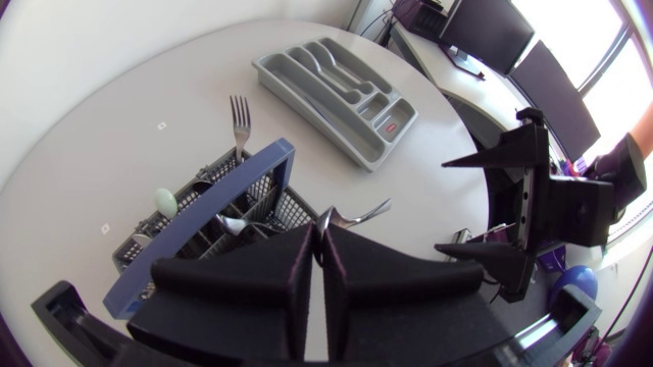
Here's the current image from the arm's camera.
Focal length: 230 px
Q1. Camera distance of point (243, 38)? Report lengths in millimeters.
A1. About 606 millimeters.

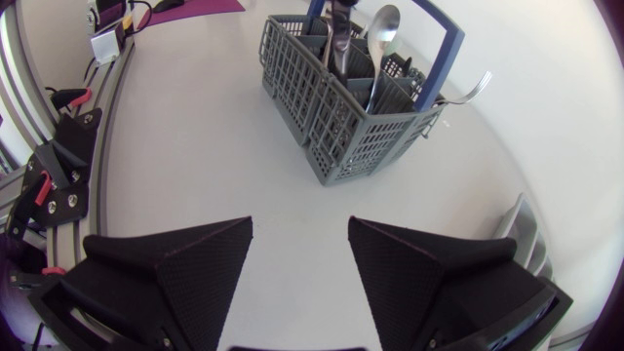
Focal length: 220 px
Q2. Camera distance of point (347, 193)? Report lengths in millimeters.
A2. About 259 millimeters.

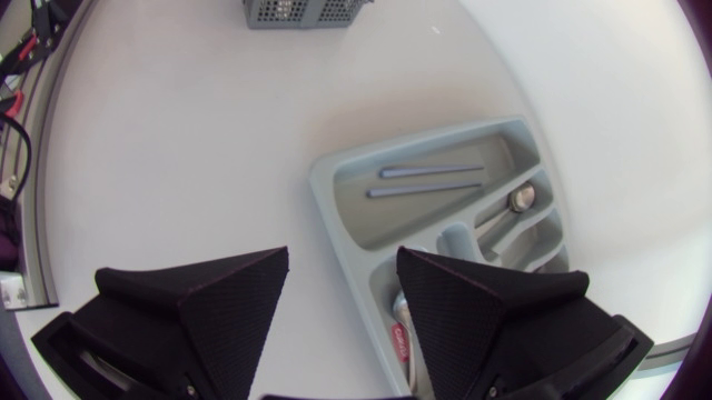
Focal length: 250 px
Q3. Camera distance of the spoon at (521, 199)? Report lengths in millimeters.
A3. About 316 millimeters.

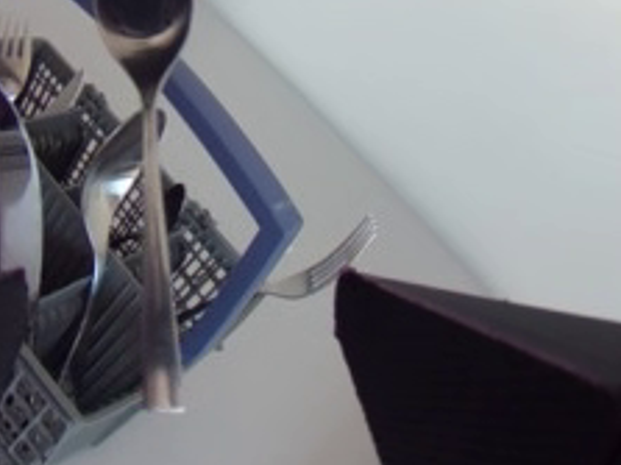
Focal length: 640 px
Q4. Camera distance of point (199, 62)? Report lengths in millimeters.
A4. About 730 millimeters.

